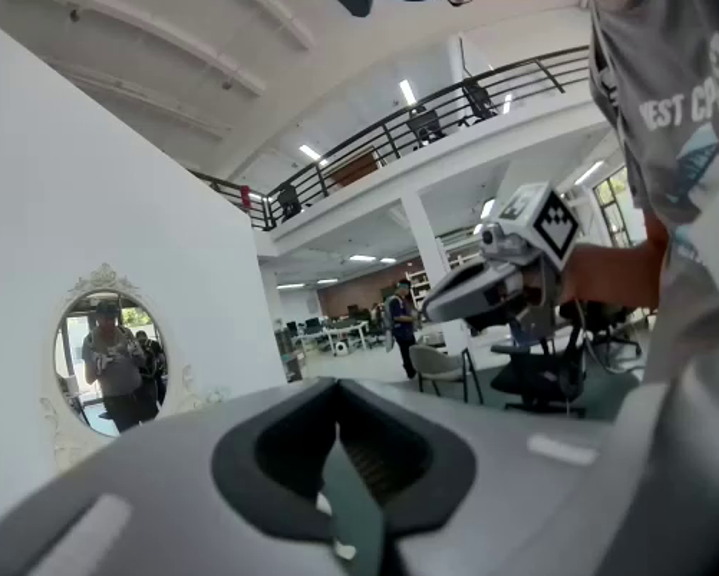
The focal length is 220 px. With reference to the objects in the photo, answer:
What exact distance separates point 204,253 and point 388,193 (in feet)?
8.737

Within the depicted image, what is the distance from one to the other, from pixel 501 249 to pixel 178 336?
1.175 meters

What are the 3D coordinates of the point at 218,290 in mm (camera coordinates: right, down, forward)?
(-801, 28, 1082)

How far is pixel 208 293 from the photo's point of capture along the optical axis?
1010 mm

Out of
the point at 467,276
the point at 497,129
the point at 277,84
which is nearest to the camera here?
the point at 467,276

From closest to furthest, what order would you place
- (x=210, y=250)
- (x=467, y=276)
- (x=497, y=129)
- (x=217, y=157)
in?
(x=467, y=276) → (x=210, y=250) → (x=497, y=129) → (x=217, y=157)

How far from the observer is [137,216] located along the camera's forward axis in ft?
2.200

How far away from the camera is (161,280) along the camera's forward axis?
0.762m

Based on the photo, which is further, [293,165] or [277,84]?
[293,165]

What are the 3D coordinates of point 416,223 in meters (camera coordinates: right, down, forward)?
(0.790, -0.862, 2.839)

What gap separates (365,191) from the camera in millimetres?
3085

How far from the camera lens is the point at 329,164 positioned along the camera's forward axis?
352.9 centimetres

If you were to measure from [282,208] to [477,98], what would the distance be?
3.806 meters

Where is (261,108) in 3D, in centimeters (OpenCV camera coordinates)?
(-179.8, -348.3, 309.7)

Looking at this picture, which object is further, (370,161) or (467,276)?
(370,161)

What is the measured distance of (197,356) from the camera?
2.807ft

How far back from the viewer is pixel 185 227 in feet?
3.076

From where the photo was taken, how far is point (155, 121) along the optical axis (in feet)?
8.007

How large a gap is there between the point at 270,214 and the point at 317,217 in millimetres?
1064

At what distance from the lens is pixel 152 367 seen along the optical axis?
26.19 inches

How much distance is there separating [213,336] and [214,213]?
2.607ft

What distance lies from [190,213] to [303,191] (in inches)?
120.85
